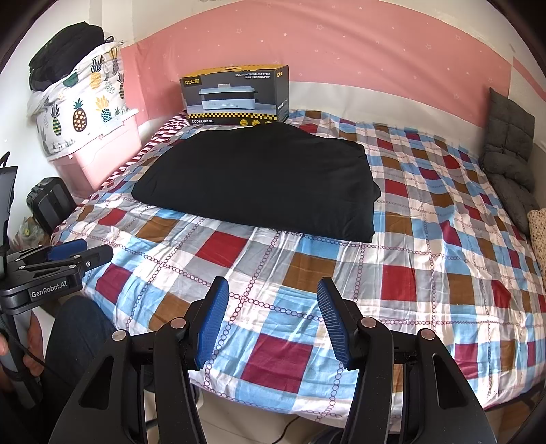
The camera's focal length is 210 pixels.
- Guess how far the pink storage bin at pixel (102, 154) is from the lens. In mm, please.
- Close to 609 mm.
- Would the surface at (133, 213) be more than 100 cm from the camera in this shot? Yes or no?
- No.
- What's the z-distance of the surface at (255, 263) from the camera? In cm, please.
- 33.2 cm.
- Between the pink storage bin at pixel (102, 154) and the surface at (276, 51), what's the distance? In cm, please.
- Close to 85.1 cm.
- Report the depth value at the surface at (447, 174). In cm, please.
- About 54.6 cm.
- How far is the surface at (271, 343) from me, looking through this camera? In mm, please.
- Somewhere near 238 mm.
